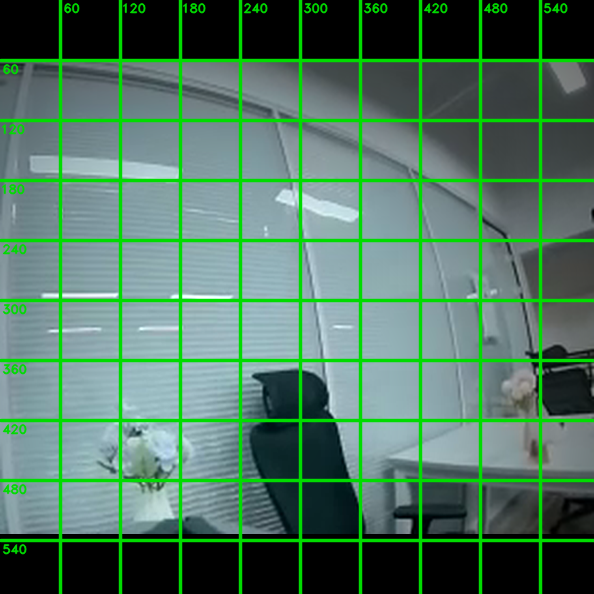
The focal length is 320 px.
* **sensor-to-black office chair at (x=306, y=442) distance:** 3.1 ft
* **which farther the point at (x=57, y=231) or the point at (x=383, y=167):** the point at (x=383, y=167)
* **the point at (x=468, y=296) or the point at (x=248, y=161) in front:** the point at (x=248, y=161)
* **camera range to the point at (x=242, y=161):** 4.3 ft
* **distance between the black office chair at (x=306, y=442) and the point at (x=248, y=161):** 3.6 ft
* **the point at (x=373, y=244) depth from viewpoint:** 5.5 ft
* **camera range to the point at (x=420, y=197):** 7.3 ft
